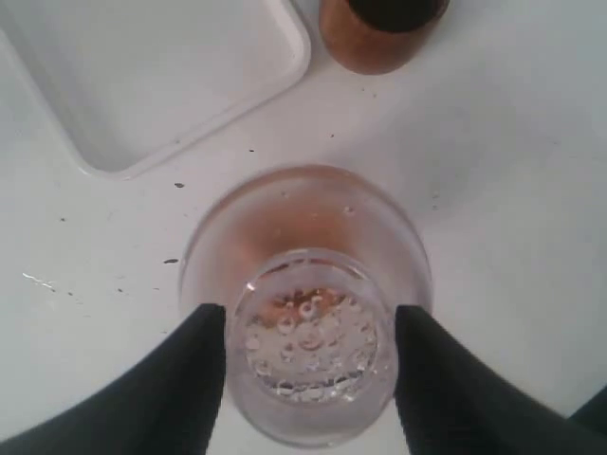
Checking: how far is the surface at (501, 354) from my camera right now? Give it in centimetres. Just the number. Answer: 33.3
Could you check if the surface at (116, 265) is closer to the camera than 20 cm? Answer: No
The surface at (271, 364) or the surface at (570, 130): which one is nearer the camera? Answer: surface at (271, 364)
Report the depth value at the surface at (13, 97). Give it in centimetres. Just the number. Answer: 31.3
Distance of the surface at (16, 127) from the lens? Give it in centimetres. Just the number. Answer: 31.3
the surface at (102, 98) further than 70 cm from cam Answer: No
